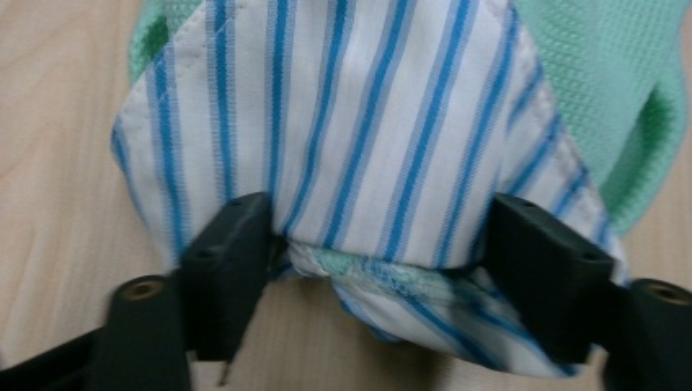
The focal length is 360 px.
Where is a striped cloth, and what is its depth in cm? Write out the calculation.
Pixel: (364, 108)
Opposite edges: (135, 88), (605, 212)
Apparent span = √((605 − 135)² + (212 − 88)²) = 486 px
Real span ≈ 11.4 cm
Depth = focal length × real span ÷ apparent span = 360 × 11.4 ÷ 486 = 8.4 cm
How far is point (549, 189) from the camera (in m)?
0.08
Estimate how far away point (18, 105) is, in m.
0.11
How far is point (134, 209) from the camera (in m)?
0.11
